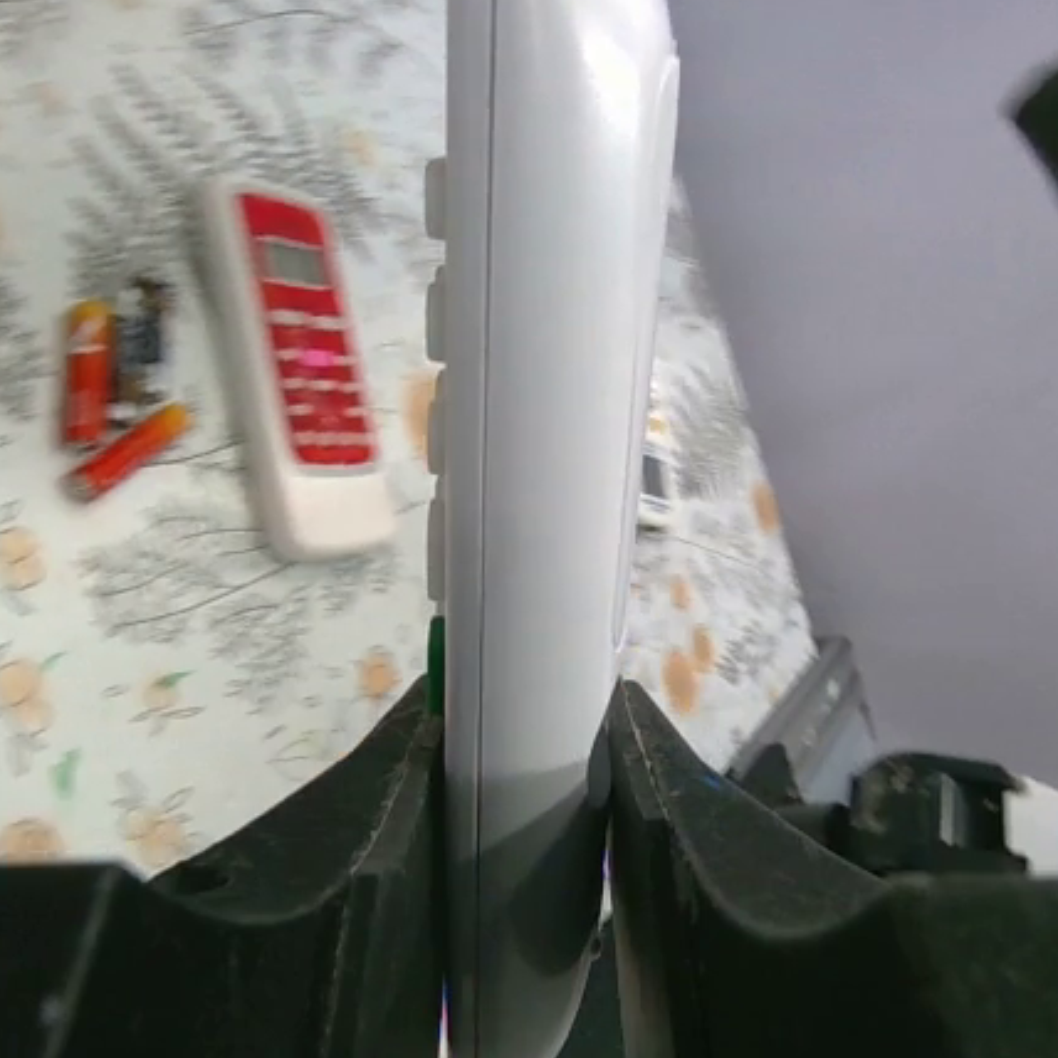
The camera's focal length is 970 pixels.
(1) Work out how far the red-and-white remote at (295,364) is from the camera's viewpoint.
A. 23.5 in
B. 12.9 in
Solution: B.
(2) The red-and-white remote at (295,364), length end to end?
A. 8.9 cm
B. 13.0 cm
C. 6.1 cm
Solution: B.
